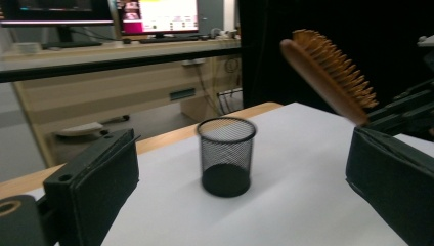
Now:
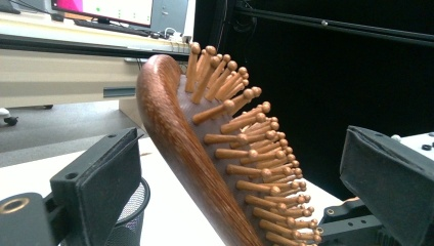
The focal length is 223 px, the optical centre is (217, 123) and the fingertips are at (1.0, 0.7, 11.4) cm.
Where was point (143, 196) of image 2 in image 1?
[252, 130]
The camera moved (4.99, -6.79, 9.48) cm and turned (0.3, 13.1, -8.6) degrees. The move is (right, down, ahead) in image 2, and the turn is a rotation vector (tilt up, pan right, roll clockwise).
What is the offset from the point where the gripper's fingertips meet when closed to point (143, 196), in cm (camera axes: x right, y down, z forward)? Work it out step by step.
In image 1: (252, 130)
Lens distortion: small
Without the rotation = (252, 130) rotated by (-0.3, -13.1, 8.6) degrees = (199, 132)
Shift in y = 132 − 196 = -64 px
Pixels from centre = 132 − 123 = 9 px
Depth = (focal length × move down − pixels from centre × move ahead) / shift = (223 × (-6.79) − 9 × 9.48) / (-64) = (-1514.17 − 85.32) / (-64) = -1599.49 / (-64) = 25.0 cm
Right of the camera = (x − centre x) × depth / focal length = (143 − 217) × 25.0 / 223 = -8.3 cm
Down from the camera = (y − centre y) × depth / focal length = (196 − 123) × 25.0 / 223 = 8.2 cm
Offset = (right, down, depth) − fingertips = (-8.3, 8.2, 25.0) − (1.0, 0.7, 11.4) = (-9.3, 7.5, 13.6) cm
Between the fingers? no
